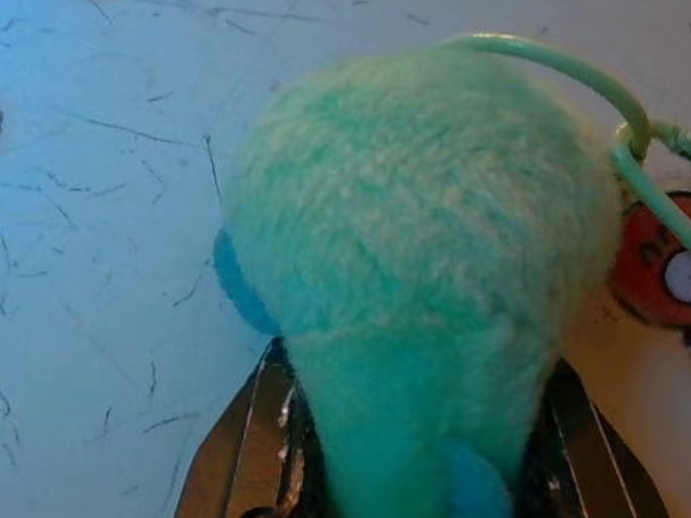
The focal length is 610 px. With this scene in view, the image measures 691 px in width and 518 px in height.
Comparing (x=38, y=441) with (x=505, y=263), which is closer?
(x=505, y=263)

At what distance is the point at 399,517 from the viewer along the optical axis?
72 millimetres

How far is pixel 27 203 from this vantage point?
0.120m

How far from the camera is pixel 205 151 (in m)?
0.128

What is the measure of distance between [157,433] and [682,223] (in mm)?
93

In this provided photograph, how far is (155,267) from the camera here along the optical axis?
11.8 cm

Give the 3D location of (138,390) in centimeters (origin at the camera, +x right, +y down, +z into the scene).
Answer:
(-3.8, 2.4, 11.1)

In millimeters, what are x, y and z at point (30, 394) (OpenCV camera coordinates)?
(-58, 25, 110)

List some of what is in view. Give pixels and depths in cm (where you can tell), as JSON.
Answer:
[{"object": "small orange tag", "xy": [673, 273], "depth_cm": 10.6}, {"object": "wire ring", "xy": [569, 78]}]

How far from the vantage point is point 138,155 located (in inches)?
4.96

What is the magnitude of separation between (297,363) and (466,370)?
2.2 cm

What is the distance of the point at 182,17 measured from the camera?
0.137 metres

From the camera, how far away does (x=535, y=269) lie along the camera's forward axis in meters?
0.074

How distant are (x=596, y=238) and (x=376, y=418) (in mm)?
37

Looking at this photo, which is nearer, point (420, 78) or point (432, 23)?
point (420, 78)

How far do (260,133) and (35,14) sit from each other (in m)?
0.082

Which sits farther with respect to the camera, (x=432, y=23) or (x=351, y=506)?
(x=432, y=23)

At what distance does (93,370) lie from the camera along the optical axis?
112mm
